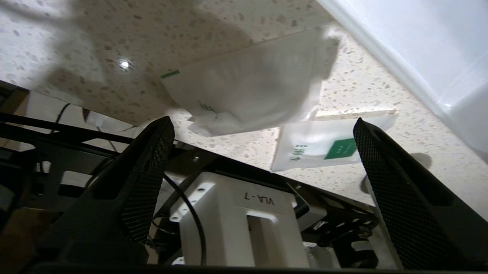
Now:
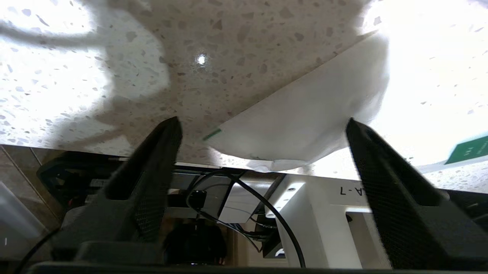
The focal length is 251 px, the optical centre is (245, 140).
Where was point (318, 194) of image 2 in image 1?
[226, 196]
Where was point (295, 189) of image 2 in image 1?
[204, 190]
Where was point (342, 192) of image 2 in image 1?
[246, 197]
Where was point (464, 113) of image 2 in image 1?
[339, 117]
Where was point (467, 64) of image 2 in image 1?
[342, 75]
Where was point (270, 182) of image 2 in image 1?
[182, 178]
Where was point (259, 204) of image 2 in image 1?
[166, 202]
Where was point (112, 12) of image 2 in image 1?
out of view
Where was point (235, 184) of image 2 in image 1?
hidden
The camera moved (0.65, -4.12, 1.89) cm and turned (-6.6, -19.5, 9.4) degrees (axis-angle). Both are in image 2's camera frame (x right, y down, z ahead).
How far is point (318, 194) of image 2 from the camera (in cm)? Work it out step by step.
Match in image 1: (226, 196)
Lens distortion: small
Without the rotation = (226, 196) rotated by (6.6, 19.5, -9.4) degrees = (320, 163)
Shift in y = 163 − 194 = -31 px
Pixels from centre = 163 − 140 = 23 px
Depth = (focal length × move down − pixels from centre × move ahead) ÷ shift = (251 × (-4.12) − 23 × 1.89) ÷ (-31) = (-1034.12 − 43.47) ÷ (-31) = -1077.59 ÷ (-31) = 34.8 cm
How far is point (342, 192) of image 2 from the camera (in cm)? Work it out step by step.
Match in image 1: (246, 197)
Lens distortion: small
Without the rotation = (246, 197) rotated by (6.6, 19.5, -9.4) degrees = (341, 162)
Shift in y = 162 − 192 = -30 px
Pixels from centre = 162 − 140 = 22 px
Depth = (focal length × move down − pixels from centre × move ahead) ÷ shift = (251 × (-4.12) − 22 × 1.89) ÷ (-30) = (-1034.12 − 41.58) ÷ (-30) = -1075.7 ÷ (-30) = 35.9 cm
